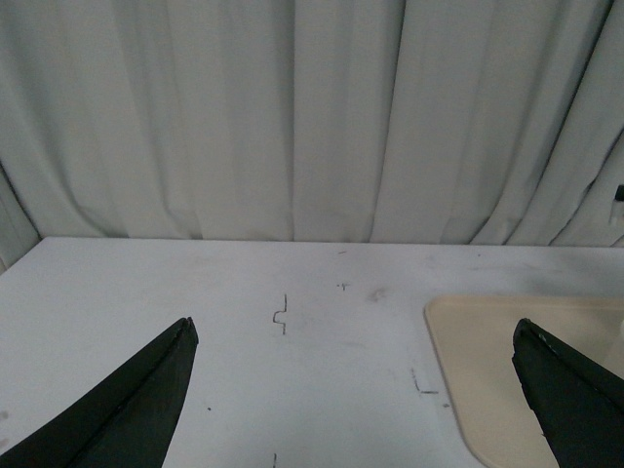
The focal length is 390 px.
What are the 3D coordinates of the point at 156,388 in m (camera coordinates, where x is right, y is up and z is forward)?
(-0.032, -0.031, 0.079)

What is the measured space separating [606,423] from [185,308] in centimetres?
46.4

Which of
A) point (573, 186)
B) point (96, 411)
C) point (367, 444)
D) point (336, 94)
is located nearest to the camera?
point (96, 411)

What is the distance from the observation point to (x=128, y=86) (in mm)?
459

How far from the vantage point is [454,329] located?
1.485ft

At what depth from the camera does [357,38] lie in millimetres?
423

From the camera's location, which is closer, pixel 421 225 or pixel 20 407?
pixel 20 407

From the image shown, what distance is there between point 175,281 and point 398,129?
0.35m

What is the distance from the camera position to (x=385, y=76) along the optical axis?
0.45m

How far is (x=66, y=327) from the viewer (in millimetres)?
455

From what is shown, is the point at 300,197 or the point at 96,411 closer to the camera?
the point at 96,411

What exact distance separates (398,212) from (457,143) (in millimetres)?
122

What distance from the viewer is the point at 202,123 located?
0.48m

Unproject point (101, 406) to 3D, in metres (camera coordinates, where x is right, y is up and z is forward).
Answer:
(-0.037, -0.030, 0.068)

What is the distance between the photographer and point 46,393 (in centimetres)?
37.5

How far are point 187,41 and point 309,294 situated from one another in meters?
0.33

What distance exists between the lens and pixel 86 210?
0.59 metres
